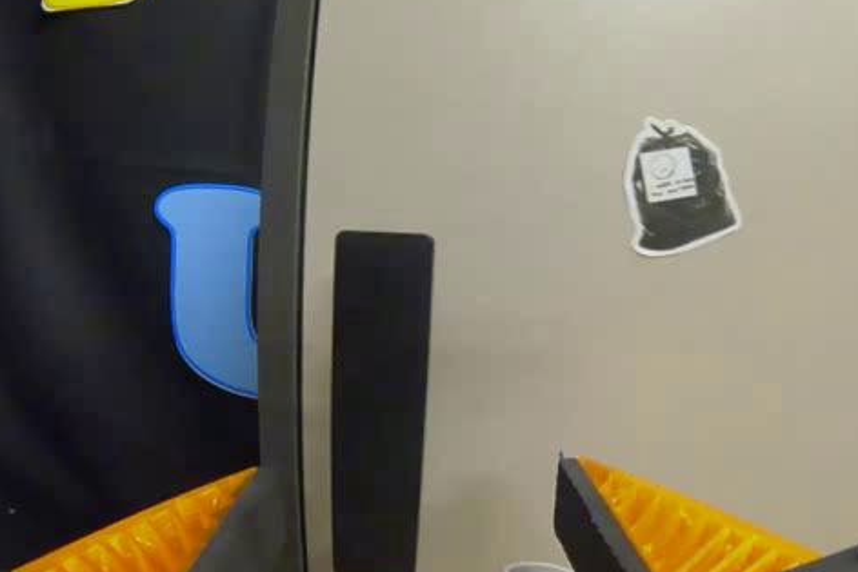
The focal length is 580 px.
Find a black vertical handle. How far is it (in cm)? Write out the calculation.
Position in the image: (382, 404)
Opposite edges: (331, 405), (426, 407)
Apparent span = √((426 - 331)² + (407 - 405)²) = 95 px
Actual span ≈ 3.3 cm
Depth = focal length × actual span / apparent span = 580 × 3.3 / 95 = 20.1 cm
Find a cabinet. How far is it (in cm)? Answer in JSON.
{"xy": [658, 86], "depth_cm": 18.1}
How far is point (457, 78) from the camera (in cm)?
19.3
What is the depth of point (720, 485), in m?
0.169
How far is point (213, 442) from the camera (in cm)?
65.6
